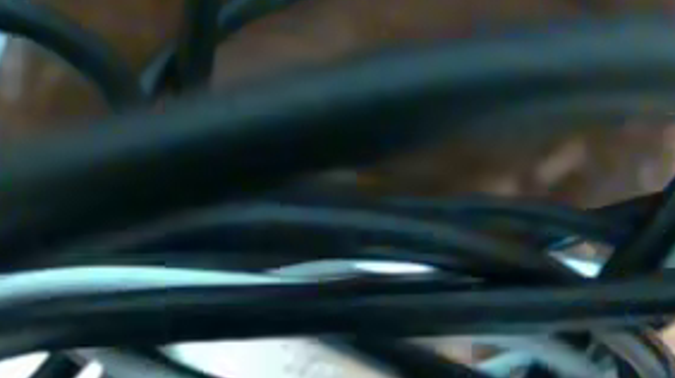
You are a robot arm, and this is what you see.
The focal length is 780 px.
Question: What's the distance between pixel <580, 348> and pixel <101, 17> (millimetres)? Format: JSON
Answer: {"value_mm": 76}

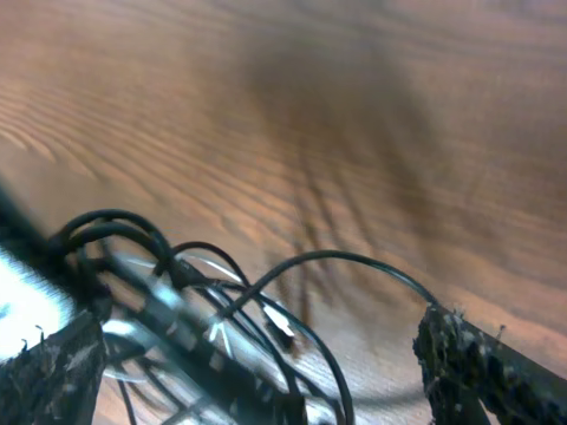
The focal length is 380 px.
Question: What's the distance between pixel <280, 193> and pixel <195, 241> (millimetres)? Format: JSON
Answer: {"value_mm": 89}

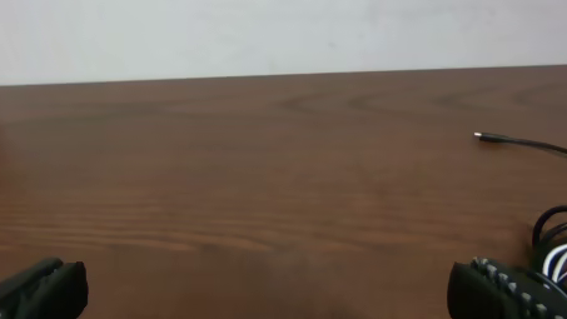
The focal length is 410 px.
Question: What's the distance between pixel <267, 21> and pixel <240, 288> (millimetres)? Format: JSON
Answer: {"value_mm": 393}

